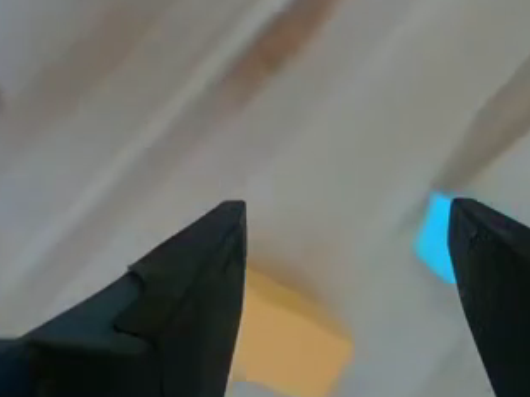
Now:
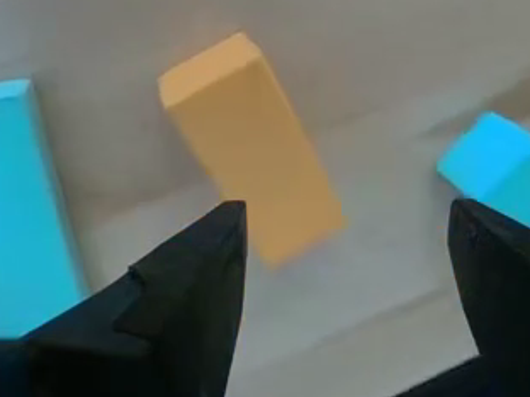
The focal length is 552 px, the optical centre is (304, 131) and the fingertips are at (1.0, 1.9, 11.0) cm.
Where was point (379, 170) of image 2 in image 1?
[371, 277]
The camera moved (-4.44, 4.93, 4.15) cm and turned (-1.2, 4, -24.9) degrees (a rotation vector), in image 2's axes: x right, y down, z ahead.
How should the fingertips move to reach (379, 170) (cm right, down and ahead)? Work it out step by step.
Same point in image 1: (371, 277)
Lens distortion: small
Corrected for the turn = (371, 277) rotated by (1.2, -4, 24.9) degrees = (269, 271)
Shift in x = 269 - 379 = -110 px
Pixels from centre = 269 - 304 = -35 px
Depth = (focal length * move right - pixels from centre * move ahead) / shift = (552 * (-4.44) - (-35) * 4.15) / (-110) = (-2450.88 - (-145.25)) / (-110) = -2305.63 / (-110) = 21.0 cm
Right of the camera = (x - centre x) * depth / focal length = (379 - 304) * 21.0 / 552 = 2.9 cm
Down from the camera = (y - centre y) * depth / focal length = (170 - 131) * 21.0 / 552 = 1.5 cm
Offset = (right, down, depth) - fingertips = (2.9, 1.5, 21.0) - (1.0, 1.9, 11.0) = (1.9, -0.4, 10.0) cm
If I closed now, would that point be between the fingertips? no
